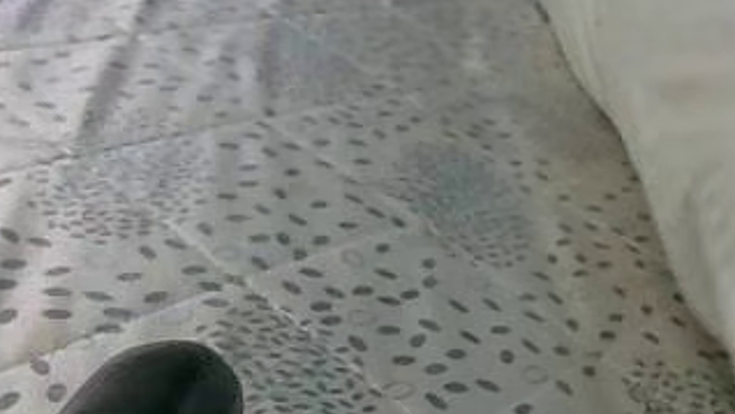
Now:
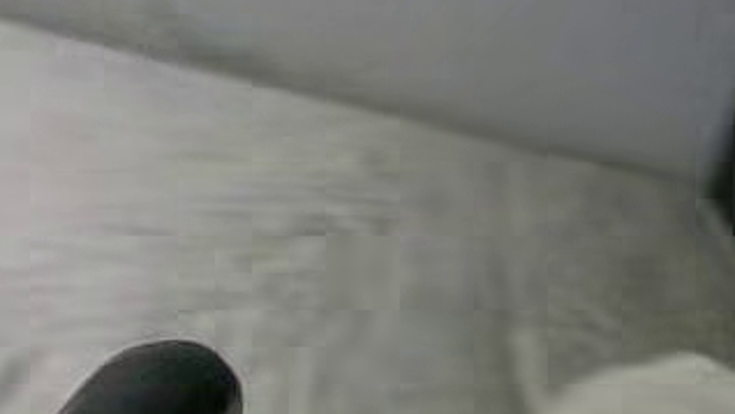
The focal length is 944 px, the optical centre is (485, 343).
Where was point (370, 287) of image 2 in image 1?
out of view
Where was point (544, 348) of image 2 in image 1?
out of view
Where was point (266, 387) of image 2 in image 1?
out of view
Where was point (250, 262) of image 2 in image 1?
out of view
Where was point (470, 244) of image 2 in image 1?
out of view
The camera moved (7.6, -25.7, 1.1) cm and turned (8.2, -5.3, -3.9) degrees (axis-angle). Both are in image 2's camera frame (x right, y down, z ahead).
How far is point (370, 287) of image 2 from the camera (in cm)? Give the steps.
In image 1: out of view, so can't triangulate
Depth by eye ≈ 91.5 cm
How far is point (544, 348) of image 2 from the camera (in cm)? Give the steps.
In image 1: out of view, so can't triangulate
Depth by eye ≈ 90.5 cm
